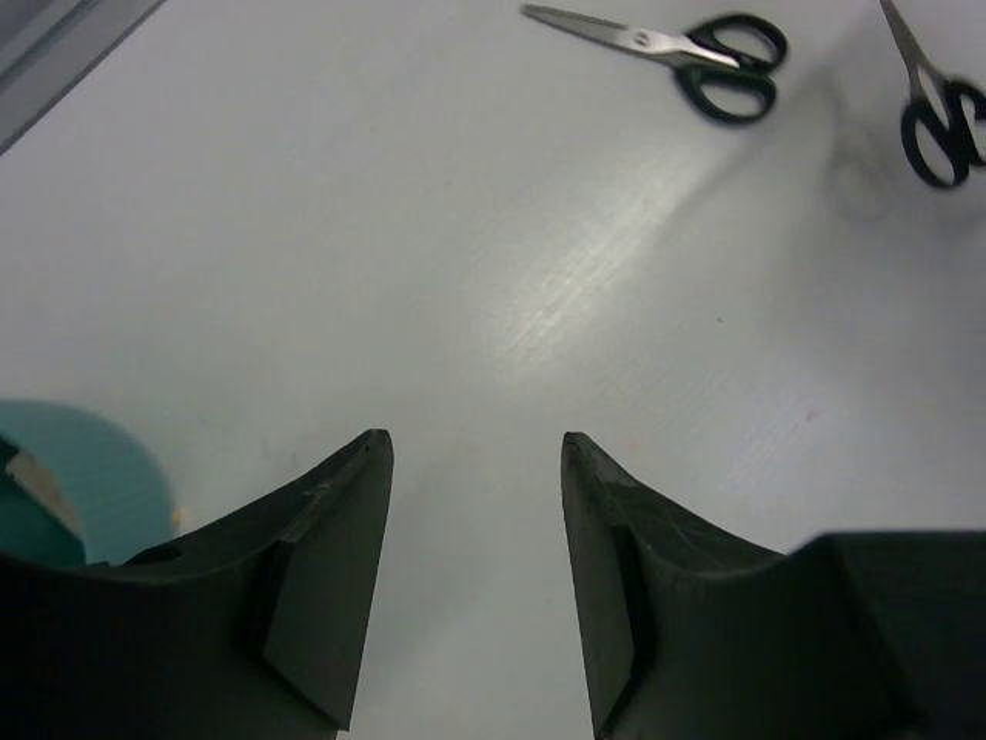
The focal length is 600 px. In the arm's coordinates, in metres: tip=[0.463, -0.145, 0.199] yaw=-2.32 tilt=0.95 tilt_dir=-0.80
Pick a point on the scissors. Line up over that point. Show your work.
Scissors: pixel (700, 60)
Where the gripper would land: (465, 428)
Gap right in the image ≈ 0.137 m
Gap up in the image ≈ 0.212 m
Image right, in the arm's axes = (cos(yaw), sin(yaw)) = (cos(-2.32), sin(-2.32)) = (-0.681, -0.732)
Image up, in the arm's axes = (-sin(yaw), cos(yaw)) = (0.732, -0.681)
Move = gap right * image right + gap up * image up = 0.137 * (-0.681, -0.732) + 0.212 * (0.732, -0.681) = (0.062, -0.245) m
Goal = tip + move = (0.463, -0.145) + (0.062, -0.245) = (0.525, -0.390) m
Length of the move = sqrt(0.062^2 + (-0.245)^2) = 0.253 m
Already lined up (within 0.02 m)? 0.253 >= 0.02, so no
